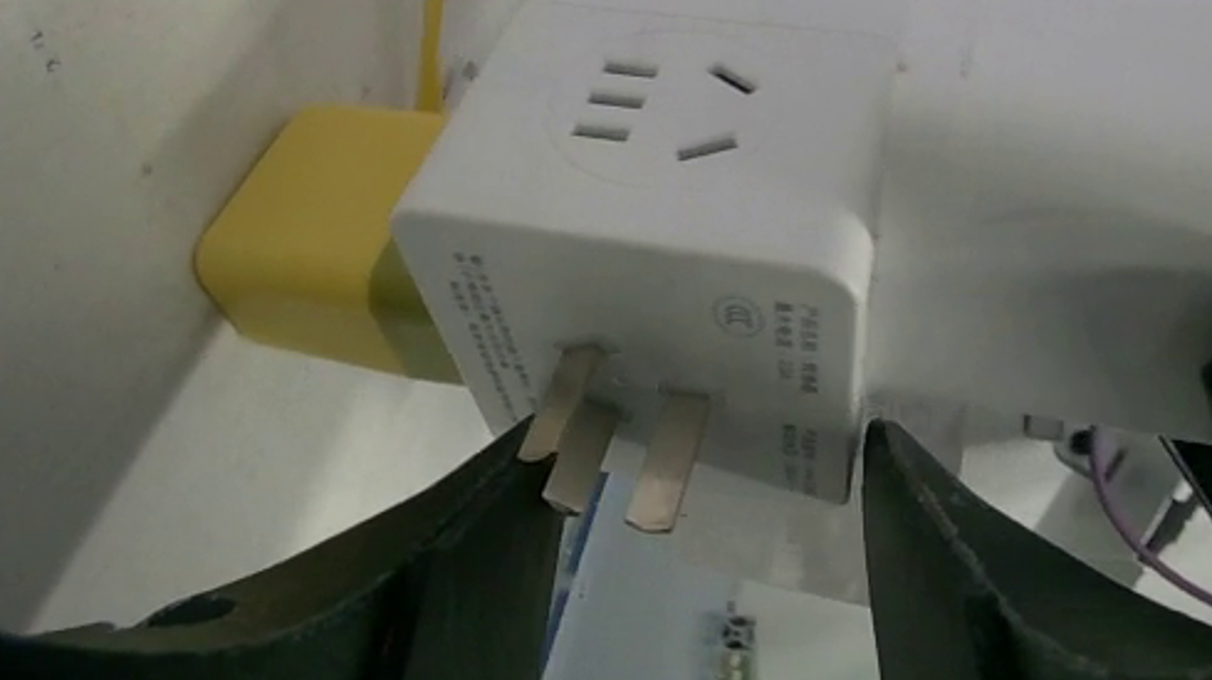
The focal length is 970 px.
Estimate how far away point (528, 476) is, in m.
0.120
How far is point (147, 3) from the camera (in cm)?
13.3
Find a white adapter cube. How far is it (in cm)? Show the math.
Pixel: (644, 189)
Edge pixels: (410, 189), (874, 241)
Size in the image = sqrt((874 - 410)^2 + (241 - 189)^2) = 467 px
Physical size ≈ 5.5 cm
Distance from the camera = focal length * physical size / size in the image = 970 * 5.5 / 467 = 11.4 cm
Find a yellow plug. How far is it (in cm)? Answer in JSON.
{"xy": [298, 263], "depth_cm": 14.6}
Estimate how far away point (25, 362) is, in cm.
12.0
